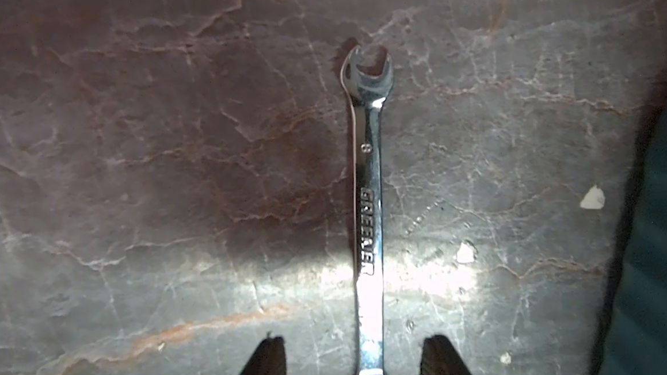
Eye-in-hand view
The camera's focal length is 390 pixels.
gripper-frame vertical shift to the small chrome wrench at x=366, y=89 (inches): 2 up
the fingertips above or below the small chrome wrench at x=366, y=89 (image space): below
